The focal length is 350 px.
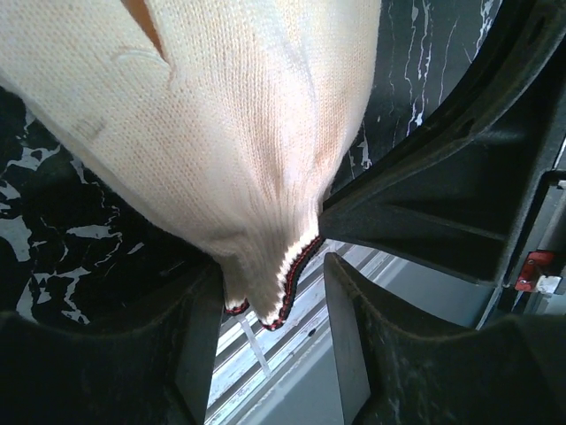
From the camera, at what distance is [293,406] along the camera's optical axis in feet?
0.812

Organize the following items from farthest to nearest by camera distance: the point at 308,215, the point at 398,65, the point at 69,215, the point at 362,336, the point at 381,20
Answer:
the point at 398,65 → the point at 381,20 → the point at 308,215 → the point at 69,215 → the point at 362,336

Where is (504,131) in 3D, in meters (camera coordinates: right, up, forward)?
(0.077, 0.028, 0.116)

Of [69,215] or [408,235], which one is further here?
[408,235]

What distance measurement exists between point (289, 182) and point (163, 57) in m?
0.060

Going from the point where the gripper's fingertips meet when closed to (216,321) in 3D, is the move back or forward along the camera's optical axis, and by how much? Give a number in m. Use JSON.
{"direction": "back", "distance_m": 0.024}

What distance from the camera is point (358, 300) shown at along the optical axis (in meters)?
0.091

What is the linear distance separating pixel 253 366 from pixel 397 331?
0.507 feet

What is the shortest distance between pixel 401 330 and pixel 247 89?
0.263 feet

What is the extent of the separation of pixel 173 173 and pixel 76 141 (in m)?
0.027

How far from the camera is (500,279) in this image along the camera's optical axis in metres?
0.135

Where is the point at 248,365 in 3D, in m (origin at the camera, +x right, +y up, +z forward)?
(-0.016, -0.084, 0.195)

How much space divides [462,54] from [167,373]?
0.285 metres

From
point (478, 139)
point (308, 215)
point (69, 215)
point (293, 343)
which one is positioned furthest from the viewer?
point (293, 343)

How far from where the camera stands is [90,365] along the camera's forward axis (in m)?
0.049

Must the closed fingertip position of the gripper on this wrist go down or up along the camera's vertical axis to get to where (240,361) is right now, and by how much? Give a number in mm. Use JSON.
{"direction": "down", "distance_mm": 61}

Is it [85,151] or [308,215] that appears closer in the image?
[85,151]

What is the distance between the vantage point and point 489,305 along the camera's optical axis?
70.4 cm

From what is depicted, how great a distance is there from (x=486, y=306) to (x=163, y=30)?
789 millimetres

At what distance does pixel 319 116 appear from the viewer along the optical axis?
0.131 m

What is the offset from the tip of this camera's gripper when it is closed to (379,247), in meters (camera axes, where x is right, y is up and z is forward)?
(0.049, 0.004, 0.011)

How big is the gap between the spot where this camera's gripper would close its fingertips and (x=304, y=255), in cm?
1.3

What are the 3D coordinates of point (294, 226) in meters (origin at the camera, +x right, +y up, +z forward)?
(0.007, -0.004, 0.140)

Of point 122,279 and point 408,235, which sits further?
point 408,235

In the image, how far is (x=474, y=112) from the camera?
11.9cm

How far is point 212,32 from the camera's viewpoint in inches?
3.71

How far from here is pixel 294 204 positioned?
13.6 centimetres
